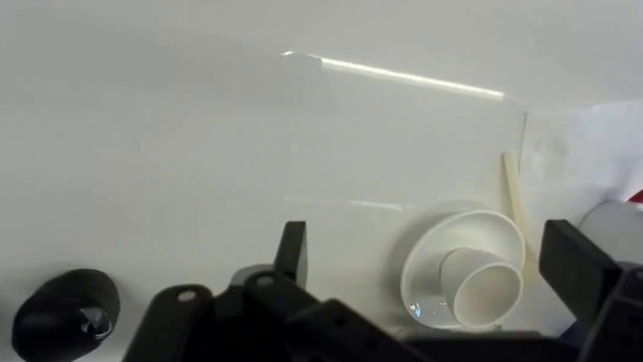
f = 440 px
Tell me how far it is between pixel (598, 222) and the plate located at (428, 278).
17.0 cm

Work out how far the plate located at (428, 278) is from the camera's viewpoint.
38.0 cm

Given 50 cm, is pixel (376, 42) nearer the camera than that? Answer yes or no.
yes

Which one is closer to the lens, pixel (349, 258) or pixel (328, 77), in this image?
pixel (328, 77)

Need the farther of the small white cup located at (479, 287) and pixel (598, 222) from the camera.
pixel (598, 222)

